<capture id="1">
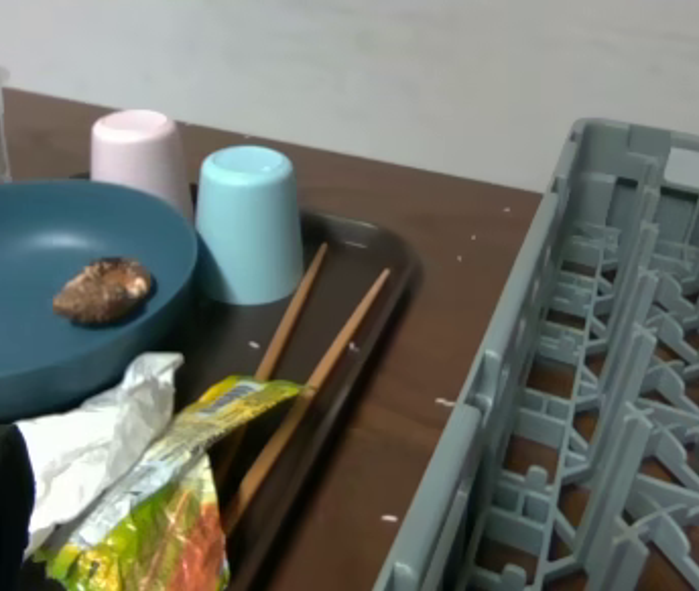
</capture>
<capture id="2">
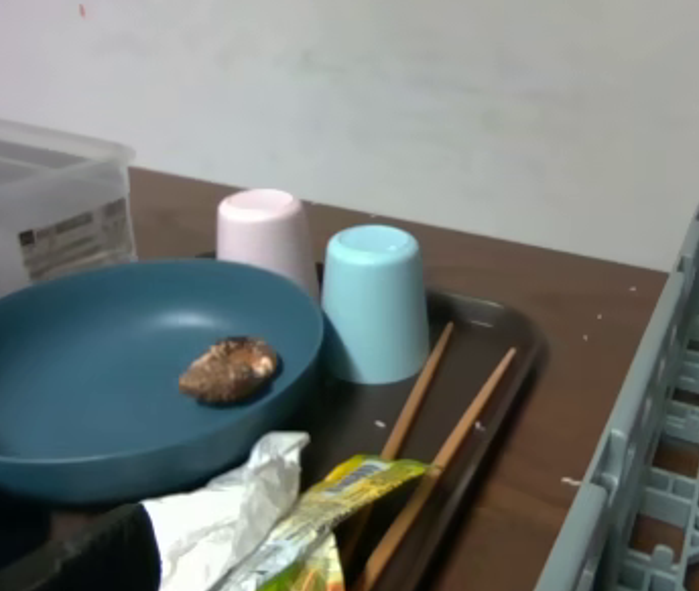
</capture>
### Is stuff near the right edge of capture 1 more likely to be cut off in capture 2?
Yes.

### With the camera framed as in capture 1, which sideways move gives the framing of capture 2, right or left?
Left.

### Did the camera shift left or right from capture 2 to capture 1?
Right.

